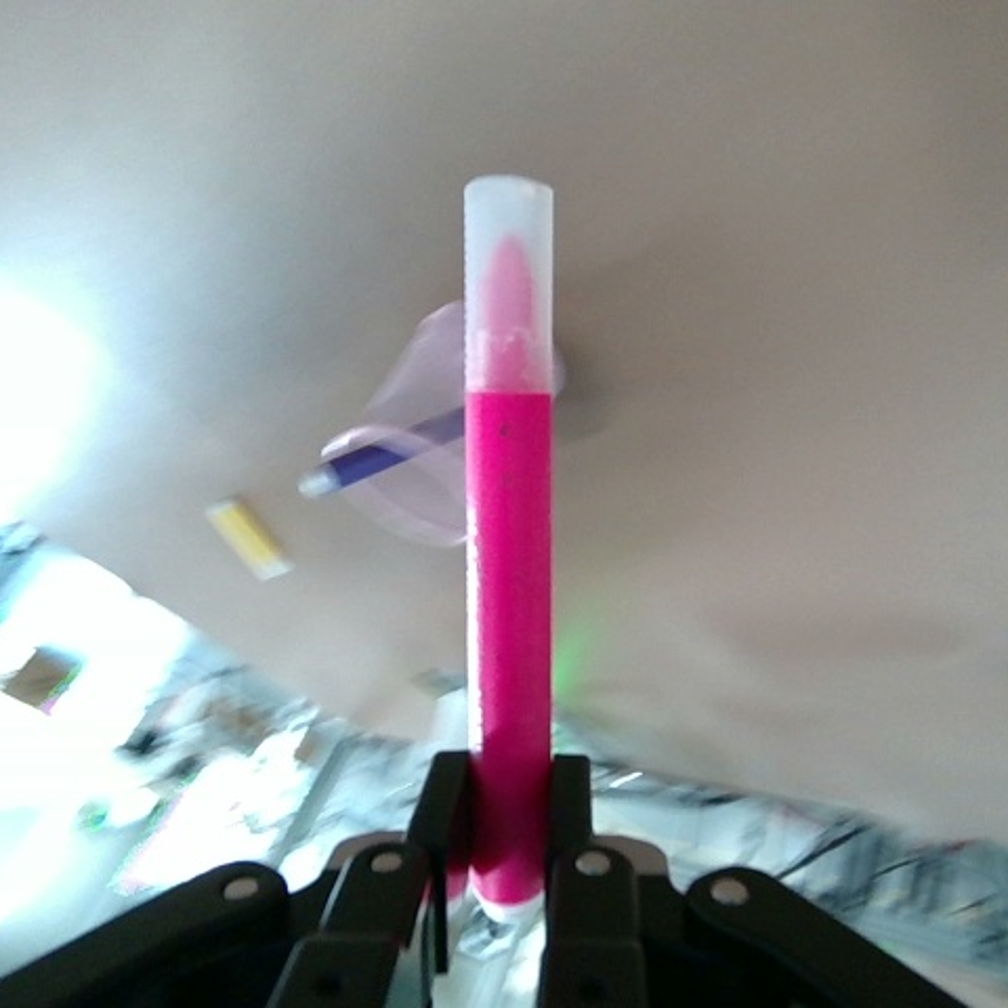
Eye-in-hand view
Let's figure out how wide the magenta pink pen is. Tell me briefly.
Measured across, the magenta pink pen comes to 1.4 cm.
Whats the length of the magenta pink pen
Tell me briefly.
Taking its longest dimension, the magenta pink pen measures about 12.9 cm.
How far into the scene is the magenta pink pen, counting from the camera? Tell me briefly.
The depth of the magenta pink pen is 13.5 cm.
